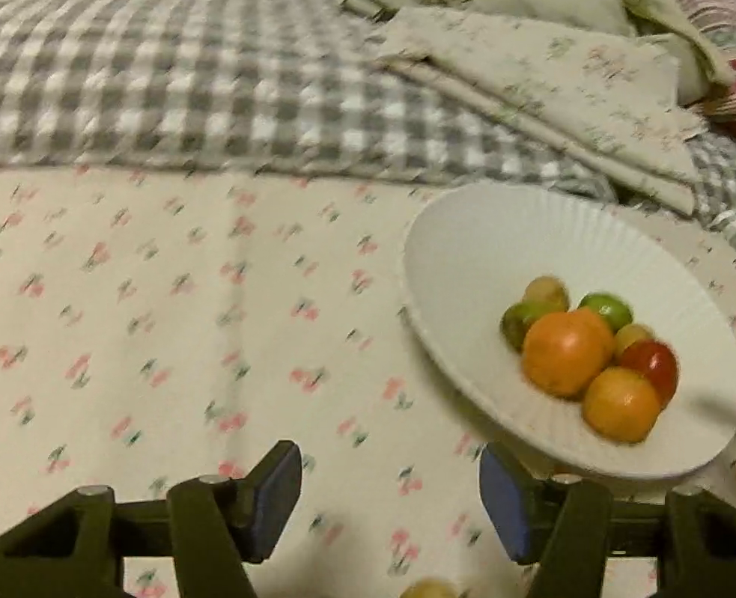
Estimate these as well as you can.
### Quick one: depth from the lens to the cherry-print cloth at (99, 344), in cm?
Approximately 24.7 cm.

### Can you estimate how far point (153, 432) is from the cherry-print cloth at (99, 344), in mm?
About 58 mm.

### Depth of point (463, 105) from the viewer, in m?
Its depth is about 0.419 m.

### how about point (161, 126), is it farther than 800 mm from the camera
nope

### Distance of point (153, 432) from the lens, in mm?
I'd say 222 mm.

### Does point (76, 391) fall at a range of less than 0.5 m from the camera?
yep

